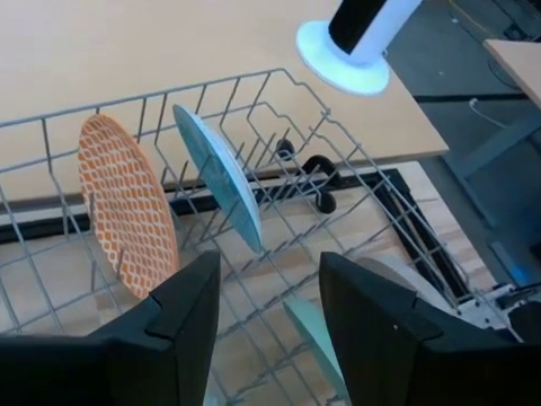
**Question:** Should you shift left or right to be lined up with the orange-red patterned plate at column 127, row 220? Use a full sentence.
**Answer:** Relative to the gripper, the orange-red patterned plate at column 127, row 220 is on the left.

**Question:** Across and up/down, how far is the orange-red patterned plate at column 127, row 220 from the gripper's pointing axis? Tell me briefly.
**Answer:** Go 13.2 centimeters left and 9.9 centimeters down.

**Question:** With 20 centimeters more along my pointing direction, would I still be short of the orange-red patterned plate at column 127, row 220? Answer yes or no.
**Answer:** yes

